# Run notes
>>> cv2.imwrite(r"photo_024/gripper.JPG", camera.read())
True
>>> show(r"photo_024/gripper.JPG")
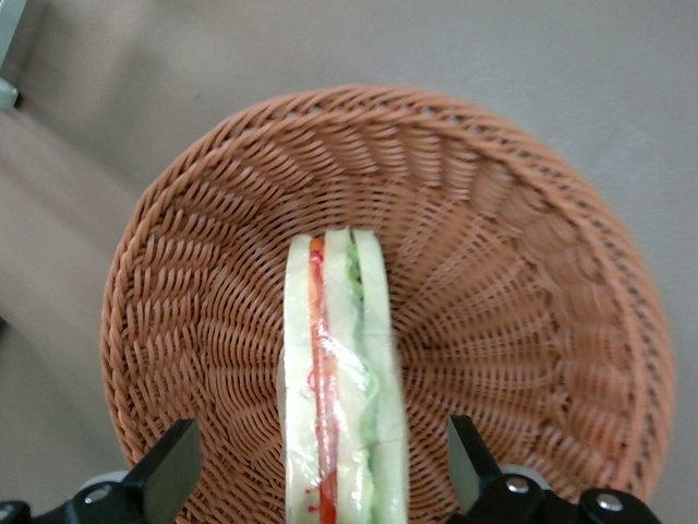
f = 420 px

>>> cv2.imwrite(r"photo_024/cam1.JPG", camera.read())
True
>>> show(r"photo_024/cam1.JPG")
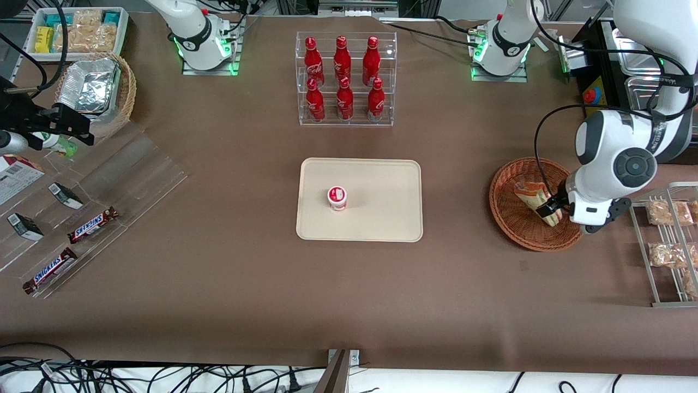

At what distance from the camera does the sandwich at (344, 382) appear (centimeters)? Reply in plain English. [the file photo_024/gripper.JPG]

Maybe 17.7 centimeters.

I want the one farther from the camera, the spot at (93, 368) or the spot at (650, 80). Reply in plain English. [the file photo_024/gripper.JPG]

The spot at (93, 368) is further away.

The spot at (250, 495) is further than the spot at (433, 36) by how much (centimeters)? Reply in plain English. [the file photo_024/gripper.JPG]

My estimate is 3.9 centimeters.

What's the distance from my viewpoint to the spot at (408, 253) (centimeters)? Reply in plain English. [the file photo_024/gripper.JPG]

It's 24.4 centimeters away.

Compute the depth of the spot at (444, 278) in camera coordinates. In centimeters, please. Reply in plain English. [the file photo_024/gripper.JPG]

I'd say 24.2 centimeters.

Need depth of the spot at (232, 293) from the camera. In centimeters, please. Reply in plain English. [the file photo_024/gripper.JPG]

About 26.8 centimeters from the camera.

